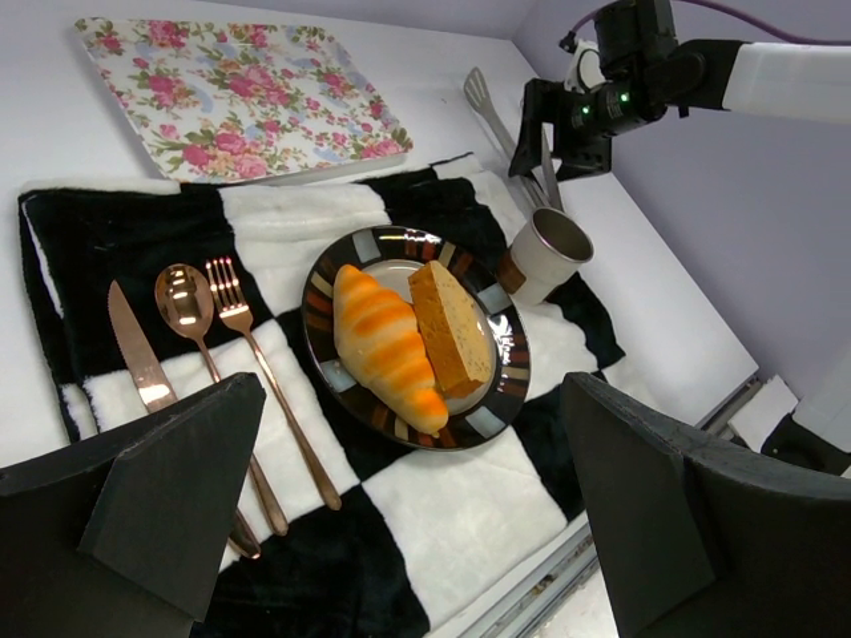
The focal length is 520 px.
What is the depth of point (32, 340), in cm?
33.4
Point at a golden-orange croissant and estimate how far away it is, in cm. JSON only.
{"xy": [376, 338], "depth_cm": 39.6}
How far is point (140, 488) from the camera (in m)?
0.086
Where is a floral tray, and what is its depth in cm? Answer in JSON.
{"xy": [229, 103], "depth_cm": 52.5}
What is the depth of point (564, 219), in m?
0.554
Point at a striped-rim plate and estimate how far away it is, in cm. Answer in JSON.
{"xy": [382, 249], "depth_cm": 49.0}
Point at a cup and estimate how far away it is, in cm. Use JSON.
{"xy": [548, 251], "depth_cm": 50.8}
